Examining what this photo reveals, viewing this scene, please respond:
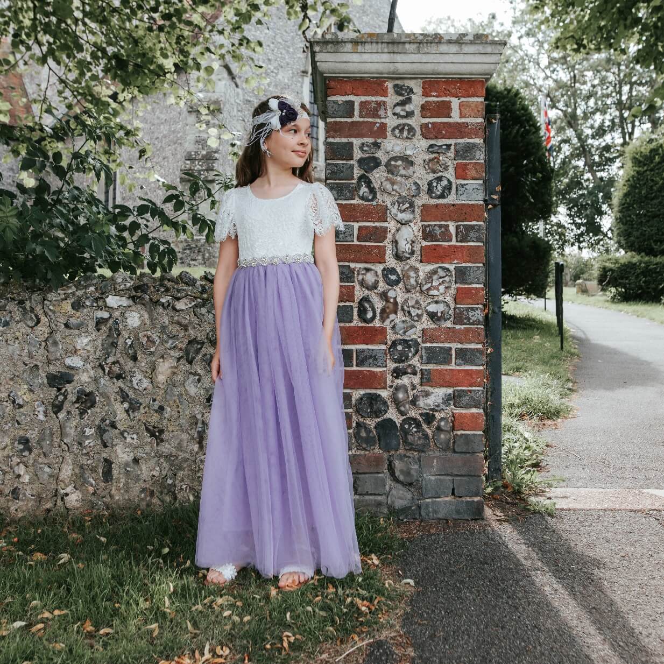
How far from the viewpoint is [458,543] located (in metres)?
2.77

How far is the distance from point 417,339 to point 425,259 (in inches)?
15.2

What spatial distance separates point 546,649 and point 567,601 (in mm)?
334

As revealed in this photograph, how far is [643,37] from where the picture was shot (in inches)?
241

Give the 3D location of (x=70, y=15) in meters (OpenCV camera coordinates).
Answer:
(-1.80, -2.18, 4.22)

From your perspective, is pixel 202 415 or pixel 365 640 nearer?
pixel 365 640

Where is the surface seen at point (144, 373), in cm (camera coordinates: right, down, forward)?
(-96, 21, 314)

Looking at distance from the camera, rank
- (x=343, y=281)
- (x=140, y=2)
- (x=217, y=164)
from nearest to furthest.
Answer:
1. (x=343, y=281)
2. (x=140, y=2)
3. (x=217, y=164)

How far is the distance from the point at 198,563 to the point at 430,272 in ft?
5.46

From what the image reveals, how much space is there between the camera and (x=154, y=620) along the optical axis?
2.15 m

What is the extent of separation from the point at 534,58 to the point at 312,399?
29364 mm

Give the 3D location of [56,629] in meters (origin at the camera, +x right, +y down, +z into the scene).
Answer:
(-0.93, 1.01, 2.07)

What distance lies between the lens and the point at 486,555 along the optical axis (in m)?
2.66

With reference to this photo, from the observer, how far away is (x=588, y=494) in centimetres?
345

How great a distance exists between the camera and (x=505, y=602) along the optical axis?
7.46 ft

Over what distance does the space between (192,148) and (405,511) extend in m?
15.3

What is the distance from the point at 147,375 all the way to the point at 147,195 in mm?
16165

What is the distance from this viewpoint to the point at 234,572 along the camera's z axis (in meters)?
2.48

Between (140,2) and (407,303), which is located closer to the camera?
(407,303)

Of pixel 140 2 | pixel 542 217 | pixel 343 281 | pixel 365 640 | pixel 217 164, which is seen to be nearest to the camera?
pixel 365 640

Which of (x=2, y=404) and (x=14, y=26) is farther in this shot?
(x=14, y=26)

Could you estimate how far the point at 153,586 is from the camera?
7.57ft

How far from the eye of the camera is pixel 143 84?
5.04 m
